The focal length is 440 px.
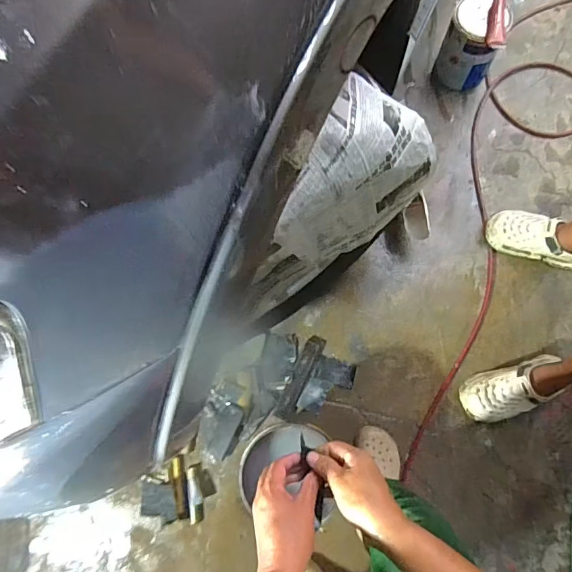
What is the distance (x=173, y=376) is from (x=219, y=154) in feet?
0.734

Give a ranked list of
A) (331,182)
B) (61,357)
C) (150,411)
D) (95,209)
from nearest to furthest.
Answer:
(95,209) < (61,357) < (150,411) < (331,182)

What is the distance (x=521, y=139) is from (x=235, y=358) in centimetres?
114.2

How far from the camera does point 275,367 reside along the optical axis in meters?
1.251

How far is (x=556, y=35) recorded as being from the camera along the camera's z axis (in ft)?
5.041

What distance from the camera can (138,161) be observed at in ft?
1.030

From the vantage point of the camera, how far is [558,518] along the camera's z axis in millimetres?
1157

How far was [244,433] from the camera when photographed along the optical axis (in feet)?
4.018

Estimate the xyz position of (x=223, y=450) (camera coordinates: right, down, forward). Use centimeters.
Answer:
(-17.7, 46.7, 122.7)

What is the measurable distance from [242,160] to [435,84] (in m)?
1.368

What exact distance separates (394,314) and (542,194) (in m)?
0.619

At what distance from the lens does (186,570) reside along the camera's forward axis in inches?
46.36

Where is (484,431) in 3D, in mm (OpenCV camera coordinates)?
(555, 409, 1199)

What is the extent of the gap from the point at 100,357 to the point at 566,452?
4.269 ft

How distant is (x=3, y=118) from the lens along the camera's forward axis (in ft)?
0.857

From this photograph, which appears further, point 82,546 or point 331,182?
point 82,546

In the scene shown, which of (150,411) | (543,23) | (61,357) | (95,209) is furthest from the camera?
(543,23)

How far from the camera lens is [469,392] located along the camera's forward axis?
46.24 inches

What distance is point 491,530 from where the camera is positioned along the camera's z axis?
1152 mm

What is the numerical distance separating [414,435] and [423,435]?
22mm

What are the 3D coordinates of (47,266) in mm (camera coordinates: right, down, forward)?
(-165, -13, 309)

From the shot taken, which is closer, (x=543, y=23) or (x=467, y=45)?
(x=467, y=45)

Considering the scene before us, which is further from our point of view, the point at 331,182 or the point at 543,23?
the point at 543,23
